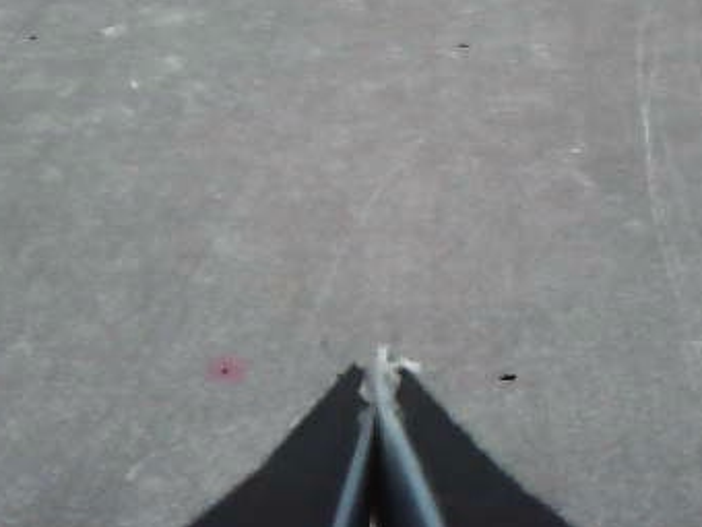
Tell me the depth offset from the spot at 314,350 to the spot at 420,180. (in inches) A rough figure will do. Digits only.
3
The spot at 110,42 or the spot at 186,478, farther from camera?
spot at 110,42
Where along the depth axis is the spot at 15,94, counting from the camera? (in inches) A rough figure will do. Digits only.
17
